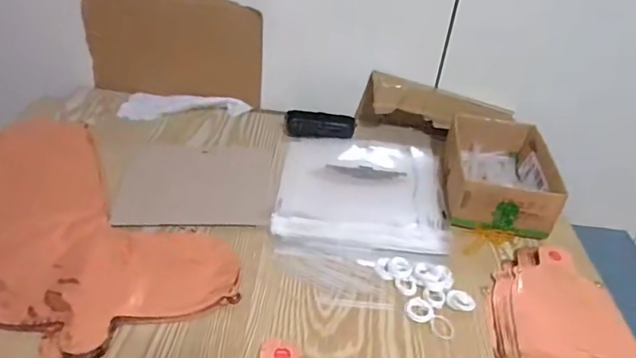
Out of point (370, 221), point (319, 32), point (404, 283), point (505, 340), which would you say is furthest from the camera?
point (319, 32)

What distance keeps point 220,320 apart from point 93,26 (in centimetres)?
57.0

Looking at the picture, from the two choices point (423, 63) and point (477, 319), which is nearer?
point (477, 319)

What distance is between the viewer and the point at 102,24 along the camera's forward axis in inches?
31.04

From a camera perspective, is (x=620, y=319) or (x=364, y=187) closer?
(x=620, y=319)

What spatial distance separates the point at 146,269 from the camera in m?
0.514

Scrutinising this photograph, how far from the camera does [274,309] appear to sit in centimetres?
48.9

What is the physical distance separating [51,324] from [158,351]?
0.345 feet

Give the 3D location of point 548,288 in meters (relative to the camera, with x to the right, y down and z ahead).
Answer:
(0.260, 0.124, 0.543)

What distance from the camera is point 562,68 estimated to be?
1022mm

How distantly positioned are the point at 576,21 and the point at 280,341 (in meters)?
0.885

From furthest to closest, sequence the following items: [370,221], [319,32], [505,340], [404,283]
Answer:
[319,32]
[370,221]
[404,283]
[505,340]

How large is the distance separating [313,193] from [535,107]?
0.699 m

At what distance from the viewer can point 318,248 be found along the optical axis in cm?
56.1

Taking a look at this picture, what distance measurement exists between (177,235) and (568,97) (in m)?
0.877

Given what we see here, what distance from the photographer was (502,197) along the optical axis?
0.588 metres

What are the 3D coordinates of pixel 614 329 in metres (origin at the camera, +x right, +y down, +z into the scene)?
(0.313, 0.158, 0.507)

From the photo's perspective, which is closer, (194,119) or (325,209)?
(325,209)

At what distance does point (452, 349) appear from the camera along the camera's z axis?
471mm

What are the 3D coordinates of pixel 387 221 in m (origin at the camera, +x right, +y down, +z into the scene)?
(0.087, 0.054, 0.601)

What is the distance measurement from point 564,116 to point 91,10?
3.126ft

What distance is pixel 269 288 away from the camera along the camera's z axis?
1.678 ft

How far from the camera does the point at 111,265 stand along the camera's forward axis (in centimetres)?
51.4
